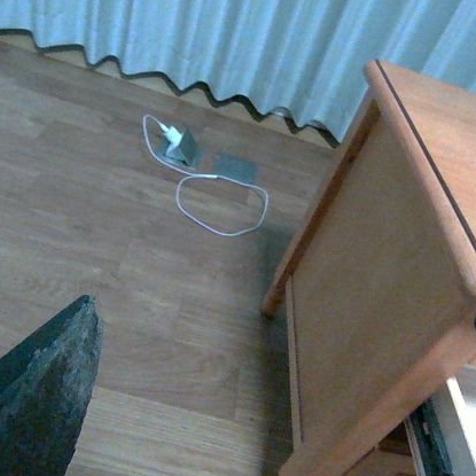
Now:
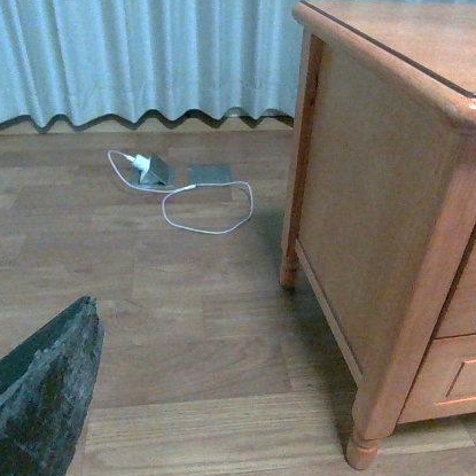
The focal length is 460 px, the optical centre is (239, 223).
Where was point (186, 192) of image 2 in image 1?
[205, 180]
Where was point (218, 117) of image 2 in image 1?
[263, 112]
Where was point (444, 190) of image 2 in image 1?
[434, 339]
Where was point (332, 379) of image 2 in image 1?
[275, 420]
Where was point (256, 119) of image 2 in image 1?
[298, 127]
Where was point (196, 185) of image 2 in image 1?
[218, 176]
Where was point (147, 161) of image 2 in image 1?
[179, 135]
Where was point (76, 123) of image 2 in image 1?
[125, 71]
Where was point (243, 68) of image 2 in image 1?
[304, 73]
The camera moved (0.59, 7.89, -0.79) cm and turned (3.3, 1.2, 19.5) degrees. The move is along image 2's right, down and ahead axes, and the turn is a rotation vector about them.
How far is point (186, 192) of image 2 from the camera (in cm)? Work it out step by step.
Same point in image 1: (205, 180)
Lens distortion: small
With the camera's turn undone = (205, 180) rotated by (-3.3, -1.2, -19.5) degrees = (188, 221)
Parallax in y = 221 - 192 = 29 px
Pixels from centre = 221 - 223 = -2 px
Depth = (focal length * move down - pixels from centre * move ahead) / parallax = (460 * 7.89 - (-2) * (-0.79)) / 29 = (3629.4 - 1.58) / 29 = 3627.82 / 29 = 125.1 cm
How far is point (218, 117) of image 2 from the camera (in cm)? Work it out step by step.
Same point in image 1: (263, 112)
Lens distortion: small
With the camera's turn undone = (263, 112) rotated by (-3.3, -1.2, -19.5) degrees = (220, 139)
Parallax in y = 139 - 117 = 22 px
Pixels from centre = 139 - 223 = -84 px
Depth = (focal length * move down - pixels from centre * move ahead) / parallax = (460 * 7.89 - (-84) * (-0.79)) / 22 = (3629.4 - 66.36) / 22 = 3563.04 / 22 = 162.0 cm
